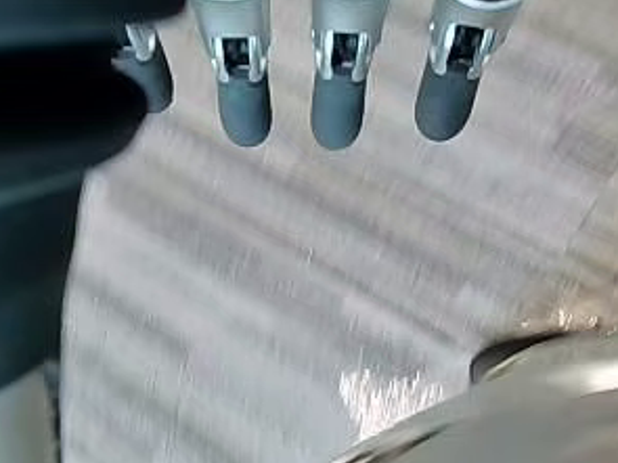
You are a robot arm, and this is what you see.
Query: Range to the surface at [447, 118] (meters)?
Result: 0.172 m
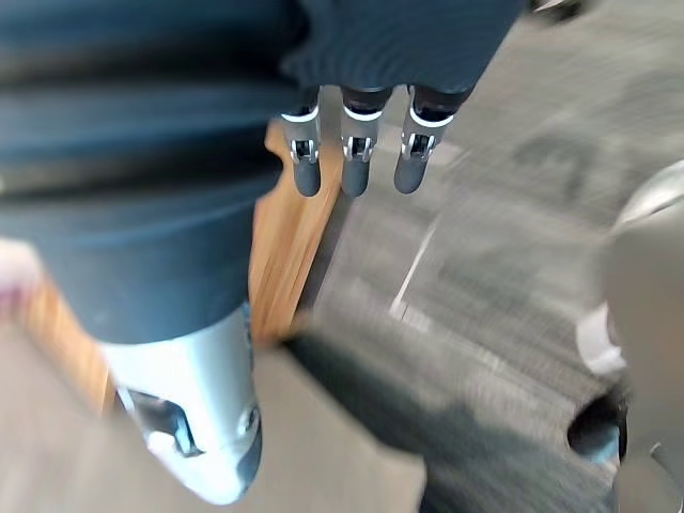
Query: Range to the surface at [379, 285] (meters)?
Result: 0.687 m
